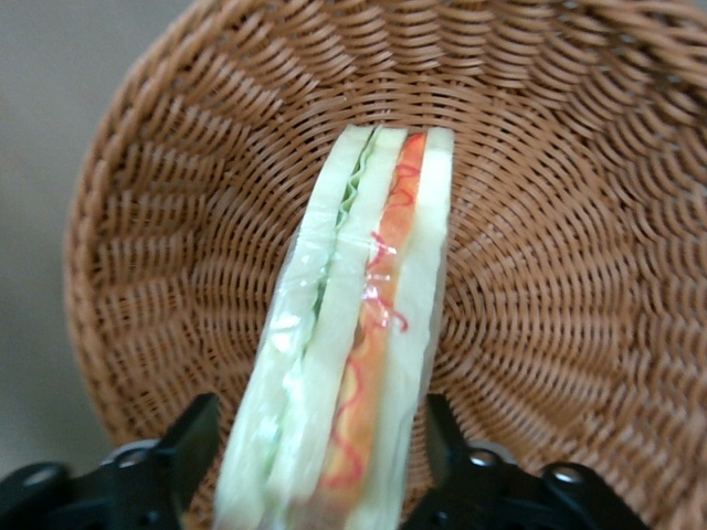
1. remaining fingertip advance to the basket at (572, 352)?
Estimated 47 millimetres.
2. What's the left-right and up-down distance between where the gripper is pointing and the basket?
Roughly 119 millimetres to the right and 4 millimetres up.
